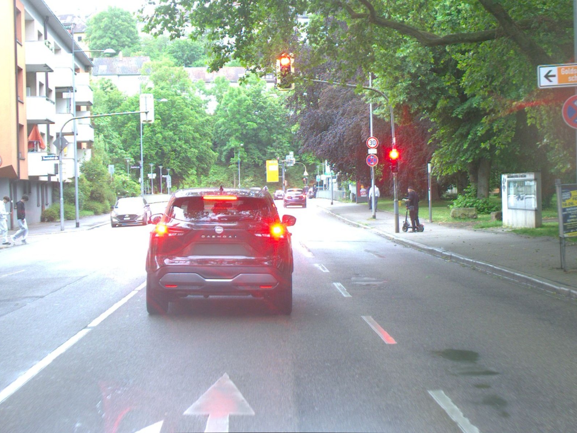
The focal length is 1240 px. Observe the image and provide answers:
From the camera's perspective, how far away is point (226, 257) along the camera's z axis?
47.7ft

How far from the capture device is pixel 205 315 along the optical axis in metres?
15.4

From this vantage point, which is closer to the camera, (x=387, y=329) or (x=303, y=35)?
(x=387, y=329)

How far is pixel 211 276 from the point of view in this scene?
14505 millimetres

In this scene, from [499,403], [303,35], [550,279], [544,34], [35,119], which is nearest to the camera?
[499,403]

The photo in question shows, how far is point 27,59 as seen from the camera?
57.8 m

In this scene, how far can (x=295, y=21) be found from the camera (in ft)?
113

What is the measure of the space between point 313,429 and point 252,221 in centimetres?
659

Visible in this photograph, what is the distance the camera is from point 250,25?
1350 inches

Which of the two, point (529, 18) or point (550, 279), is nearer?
point (550, 279)

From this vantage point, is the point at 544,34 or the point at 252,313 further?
the point at 544,34

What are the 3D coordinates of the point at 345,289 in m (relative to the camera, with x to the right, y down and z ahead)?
(0.92, 1.16, 19.85)

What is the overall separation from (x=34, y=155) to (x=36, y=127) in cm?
142

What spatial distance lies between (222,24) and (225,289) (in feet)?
67.0

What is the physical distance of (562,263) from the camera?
947 inches

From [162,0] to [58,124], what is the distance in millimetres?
39303

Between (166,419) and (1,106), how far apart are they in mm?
49548

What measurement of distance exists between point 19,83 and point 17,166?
3.79m

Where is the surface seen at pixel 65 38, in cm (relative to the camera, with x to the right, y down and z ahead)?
(-1352, -1074, 7465)

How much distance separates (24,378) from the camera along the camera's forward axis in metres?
10.2

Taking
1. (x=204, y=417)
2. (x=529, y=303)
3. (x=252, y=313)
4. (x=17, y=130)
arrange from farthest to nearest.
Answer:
1. (x=17, y=130)
2. (x=529, y=303)
3. (x=252, y=313)
4. (x=204, y=417)

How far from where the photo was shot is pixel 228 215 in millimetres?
14637

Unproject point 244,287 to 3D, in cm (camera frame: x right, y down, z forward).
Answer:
(-52, 84, 1457)
